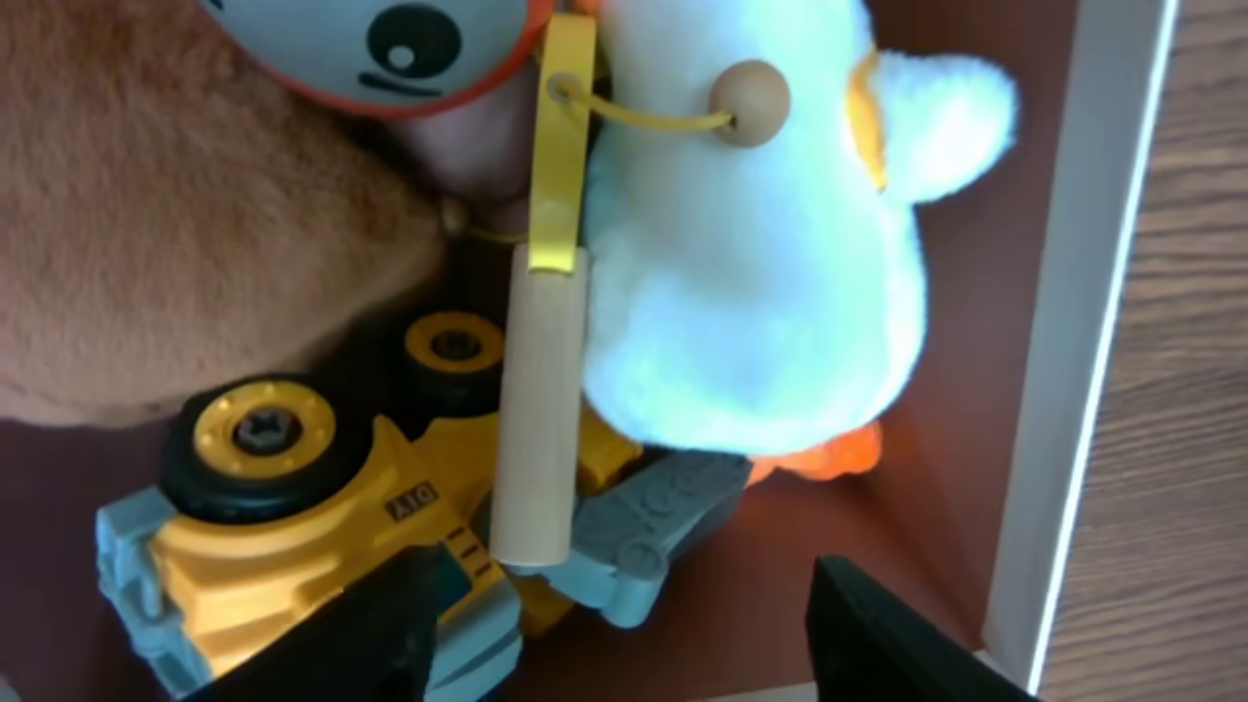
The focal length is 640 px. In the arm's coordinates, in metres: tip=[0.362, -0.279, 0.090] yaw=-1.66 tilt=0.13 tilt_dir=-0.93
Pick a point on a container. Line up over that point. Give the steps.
Container: pixel (1092, 293)
Going straight down, the gripper lands at: (604, 439)
Error right in the image ≈ 0.070 m
Error up in the image ≈ 0.040 m
Image right, in the arm's axes = (cos(yaw), sin(yaw)) = (cos(-1.66), sin(-1.66)) = (-0.089, -0.996)
Image up, in the arm's axes = (-sin(yaw), cos(yaw)) = (0.996, -0.089)
Move = error right × image right + error up × image up = 0.070 × (-0.089, -0.996) + 0.040 × (0.996, -0.089) = (0.034, -0.073) m
Target = tip + move = (0.362, -0.279) + (0.034, -0.073) = (0.396, -0.352) m
Length of the move = √(0.034² + (-0.073)²) = 0.081 m
Lined up to begin with (within 0.02 m)? 0.081 ≥ 0.02, so no
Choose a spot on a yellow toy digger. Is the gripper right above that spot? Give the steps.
Yellow toy digger: pixel (293, 517)
Going straight down, the gripper lands at: (604, 439)
Error right in the image ≈ -0.054 m
Error up in the image ≈ 0.001 m
Image right, in the arm's axes = (cos(yaw), sin(yaw)) = (cos(-1.66), sin(-1.66)) = (-0.089, -0.996)
Image up, in the arm's axes = (-sin(yaw), cos(yaw)) = (0.996, -0.089)
Move = error right × image right + error up × image up = -0.054 × (-0.089, -0.996) + 0.001 × (0.996, -0.089) = (0.006, 0.054) m
Target = tip + move = (0.362, -0.279) + (0.006, 0.054) = (0.368, -0.225) m
Length of the move = √(0.006² + 0.054²) = 0.054 m
Lined up (within 0.02 m)? 0.054 ≥ 0.02, so no
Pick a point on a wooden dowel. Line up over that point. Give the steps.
Wooden dowel: pixel (531, 422)
Going straight down, the gripper lands at: (604, 439)
Error right in the image ≈ -0.014 m
Error up in the image ≈ 0.014 m
Image right, in the arm's axes = (cos(yaw), sin(yaw)) = (cos(-1.66), sin(-1.66)) = (-0.089, -0.996)
Image up, in the arm's axes = (-sin(yaw), cos(yaw)) = (0.996, -0.089)
Move = error right × image right + error up × image up = -0.014 × (-0.089, -0.996) + 0.014 × (0.996, -0.089) = (0.015, 0.013) m
Target = tip + move = (0.362, -0.279) + (0.015, 0.013) = (0.377, -0.266) m
Length of the move = √(0.015² + 0.013²) = 0.01985 m
Lined up to begin with (within 0.02 m)? 0.01985 < 0.02, so yes
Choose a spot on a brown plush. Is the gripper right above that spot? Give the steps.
Brown plush: pixel (176, 233)
Going straight down, the gripper lands at: (604, 439)
Error right in the image ≈ -0.064 m
Error up in the image ≈ 0.049 m
Image right, in the arm's axes = (cos(yaw), sin(yaw)) = (cos(-1.66), sin(-1.66)) = (-0.089, -0.996)
Image up, in the arm's axes = (-sin(yaw), cos(yaw)) = (0.996, -0.089)
Move = error right × image right + error up × image up = -0.064 × (-0.089, -0.996) + 0.049 × (0.996, -0.089) = (0.054, 0.059) m
Target = tip + move = (0.362, -0.279) + (0.054, 0.059) = (0.416, -0.220) m
Length of the move = √(0.054² + 0.059²) = 0.080 m
Lined up (within 0.02 m)? 0.080 ≥ 0.02, so no
